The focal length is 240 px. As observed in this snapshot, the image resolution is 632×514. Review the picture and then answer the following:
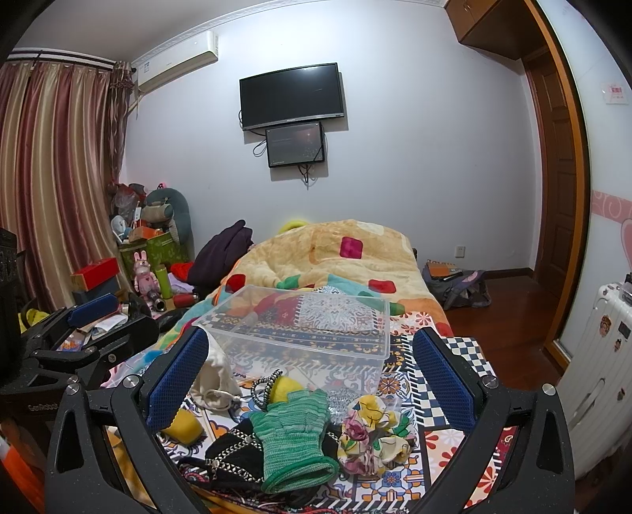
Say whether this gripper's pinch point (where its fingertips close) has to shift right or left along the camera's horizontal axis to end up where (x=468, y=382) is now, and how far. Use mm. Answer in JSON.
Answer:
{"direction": "right", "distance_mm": 52}

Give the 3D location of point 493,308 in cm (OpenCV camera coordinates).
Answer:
(126.1, 31.9, 129.8)

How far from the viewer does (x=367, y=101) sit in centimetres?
140.8

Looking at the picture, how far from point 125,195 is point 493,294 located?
10.323 feet

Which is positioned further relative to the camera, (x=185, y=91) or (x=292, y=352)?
(x=185, y=91)

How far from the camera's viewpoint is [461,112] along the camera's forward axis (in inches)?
51.40

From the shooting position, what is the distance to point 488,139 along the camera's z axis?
4.359 ft

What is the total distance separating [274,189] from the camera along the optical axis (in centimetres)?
172.6

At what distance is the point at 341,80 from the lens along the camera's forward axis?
137.7 centimetres

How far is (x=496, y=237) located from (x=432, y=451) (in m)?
2.04

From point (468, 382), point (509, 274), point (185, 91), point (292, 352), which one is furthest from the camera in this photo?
point (509, 274)

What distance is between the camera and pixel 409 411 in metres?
0.23

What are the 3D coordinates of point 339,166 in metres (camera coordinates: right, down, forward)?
(0.215, -0.665, 1.605)

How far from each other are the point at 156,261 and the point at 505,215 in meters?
2.75

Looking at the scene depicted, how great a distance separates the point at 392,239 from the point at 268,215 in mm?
1088

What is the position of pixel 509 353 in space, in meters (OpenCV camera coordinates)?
(1.070, 0.487, 0.902)

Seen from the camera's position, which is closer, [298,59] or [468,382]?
[468,382]

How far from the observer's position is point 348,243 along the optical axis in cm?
92.7

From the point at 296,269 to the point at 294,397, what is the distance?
0.69 meters

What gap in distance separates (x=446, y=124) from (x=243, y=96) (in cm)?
150.0

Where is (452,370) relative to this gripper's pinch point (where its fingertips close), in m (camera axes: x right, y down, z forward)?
(0.051, 0.003, -0.058)

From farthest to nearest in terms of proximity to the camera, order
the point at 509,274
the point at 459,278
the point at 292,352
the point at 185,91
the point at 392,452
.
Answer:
1. the point at 509,274
2. the point at 185,91
3. the point at 459,278
4. the point at 292,352
5. the point at 392,452

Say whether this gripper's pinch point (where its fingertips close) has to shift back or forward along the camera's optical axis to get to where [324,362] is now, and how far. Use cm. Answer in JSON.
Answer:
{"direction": "forward", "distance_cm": 12.9}

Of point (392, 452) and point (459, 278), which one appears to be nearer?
point (392, 452)

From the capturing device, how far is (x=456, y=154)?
1430 mm

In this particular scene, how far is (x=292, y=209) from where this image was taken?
1.76m

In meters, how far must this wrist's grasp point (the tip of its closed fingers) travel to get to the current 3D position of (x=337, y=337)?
0.29
